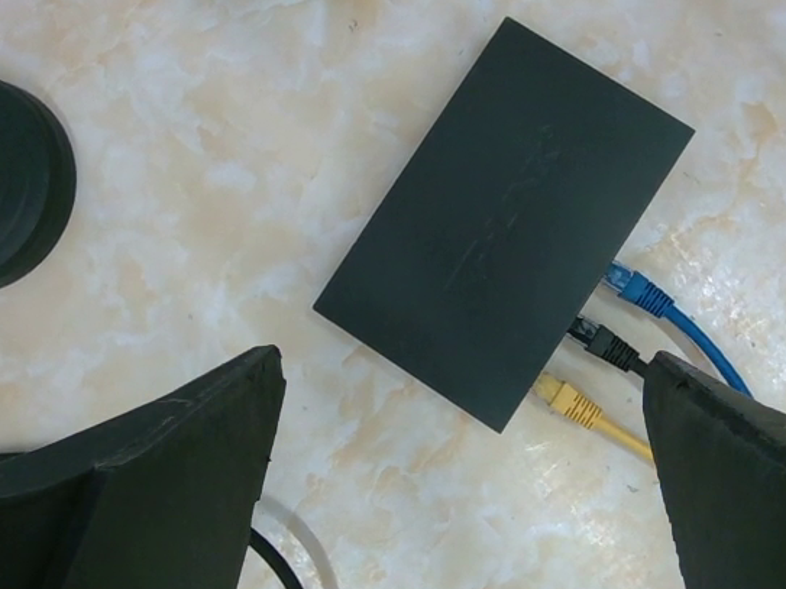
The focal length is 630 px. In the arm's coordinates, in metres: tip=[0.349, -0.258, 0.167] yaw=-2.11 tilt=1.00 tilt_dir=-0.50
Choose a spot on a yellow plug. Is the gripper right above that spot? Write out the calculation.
Yellow plug: pixel (555, 391)
Spot straight below the gripper: (475, 369)
Error right in the image ≈ 0.035 m
Error up in the image ≈ -0.010 m
Image right, in the arm's axes = (cos(yaw), sin(yaw)) = (cos(-2.11), sin(-2.11)) = (-0.513, -0.858)
Image up, in the arm's axes = (-sin(yaw), cos(yaw)) = (0.858, -0.513)
Move = error right × image right + error up × image up = 0.035 × (-0.513, -0.858) + (-0.010) × (0.858, -0.513) = (-0.027, -0.025) m
Target = tip + move = (0.349, -0.258) + (-0.027, -0.025) = (0.322, -0.283) m
Distance to move = √((-0.027)² + (-0.025)²) = 0.037 m
Lined up (within 0.02 m)? 0.037 ≥ 0.02, so no
